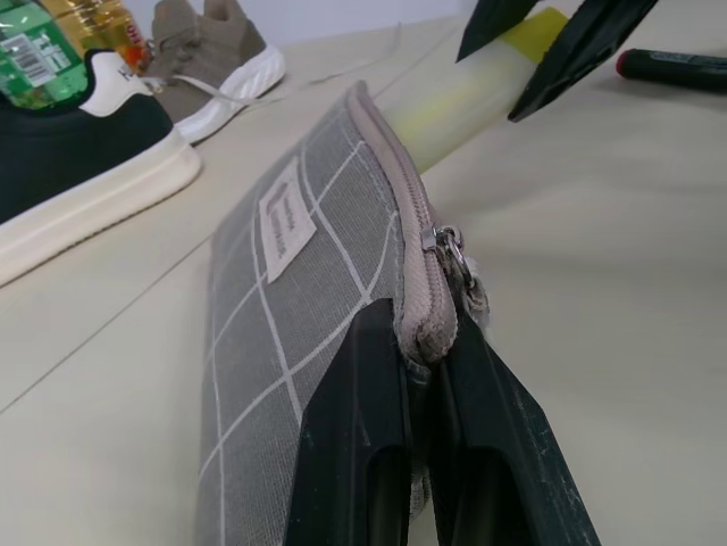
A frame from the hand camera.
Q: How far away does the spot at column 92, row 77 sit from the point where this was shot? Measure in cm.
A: Depth: 31.7 cm.
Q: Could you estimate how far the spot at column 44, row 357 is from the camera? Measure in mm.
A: The spot at column 44, row 357 sits about 234 mm away.
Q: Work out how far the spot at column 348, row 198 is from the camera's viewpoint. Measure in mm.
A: I'd say 131 mm.
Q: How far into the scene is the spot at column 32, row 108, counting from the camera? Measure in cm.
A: The depth is 30.6 cm.
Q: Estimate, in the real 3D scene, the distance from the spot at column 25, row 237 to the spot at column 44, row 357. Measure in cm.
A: It's about 12.6 cm.
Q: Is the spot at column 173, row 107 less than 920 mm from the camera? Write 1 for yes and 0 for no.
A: 1
